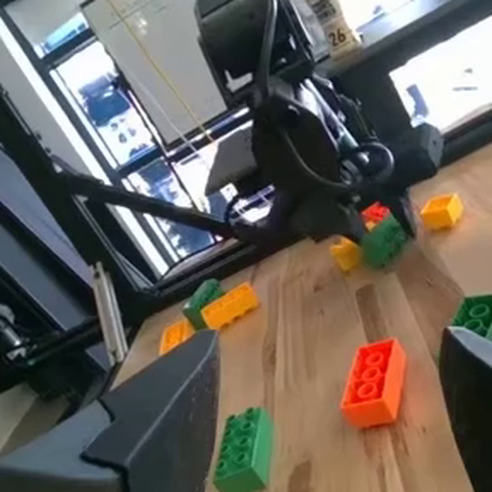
> width of the orange block at pixel (369, 398)?
It measures about 3.8 cm.
> how far away is the orange block at pixel (369, 398) from the camera in this shot
Roughly 36.5 cm from the viewpoint.
> the yellow-orange block at pixel (441, 212) vs the green block at pixel (241, 477), which is further away
Looks like the yellow-orange block.
> Distance from the green block at pixel (241, 477) to the orange block at pixel (369, 398)?
That's roughly 10.1 cm.
